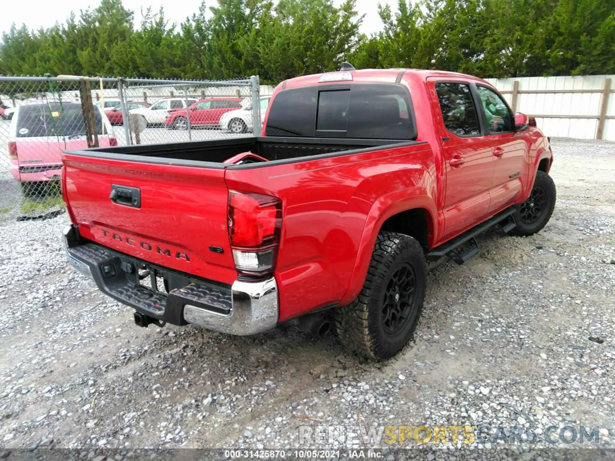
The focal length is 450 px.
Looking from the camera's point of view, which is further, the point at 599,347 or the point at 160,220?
the point at 599,347

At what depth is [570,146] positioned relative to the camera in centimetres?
1433

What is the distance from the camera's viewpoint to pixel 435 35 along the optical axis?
19.0m

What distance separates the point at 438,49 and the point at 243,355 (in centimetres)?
1958

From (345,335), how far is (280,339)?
71 centimetres

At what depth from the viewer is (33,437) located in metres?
2.44

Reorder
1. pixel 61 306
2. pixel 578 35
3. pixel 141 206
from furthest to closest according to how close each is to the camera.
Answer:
pixel 578 35 → pixel 61 306 → pixel 141 206

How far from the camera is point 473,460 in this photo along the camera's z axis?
2262 millimetres

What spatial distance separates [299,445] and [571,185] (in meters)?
8.23

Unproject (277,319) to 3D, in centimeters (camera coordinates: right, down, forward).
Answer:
(-15, 45, 230)

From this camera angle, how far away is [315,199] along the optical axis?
7.67 feet

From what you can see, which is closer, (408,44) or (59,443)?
(59,443)

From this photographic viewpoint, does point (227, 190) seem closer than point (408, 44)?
Yes

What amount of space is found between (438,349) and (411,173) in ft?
4.20

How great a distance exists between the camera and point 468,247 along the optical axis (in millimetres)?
4754

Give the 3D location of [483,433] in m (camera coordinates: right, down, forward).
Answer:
(0.95, 1.09, 2.43)

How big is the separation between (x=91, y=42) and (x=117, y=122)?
26.6 m

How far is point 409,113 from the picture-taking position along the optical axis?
3.46m

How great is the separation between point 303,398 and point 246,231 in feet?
3.98

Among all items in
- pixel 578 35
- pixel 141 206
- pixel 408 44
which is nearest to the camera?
pixel 141 206

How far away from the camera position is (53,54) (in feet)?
122

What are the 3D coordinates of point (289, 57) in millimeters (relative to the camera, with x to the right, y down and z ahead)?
(-984, -9235, 24047)

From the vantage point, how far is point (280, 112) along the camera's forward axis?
14.5ft
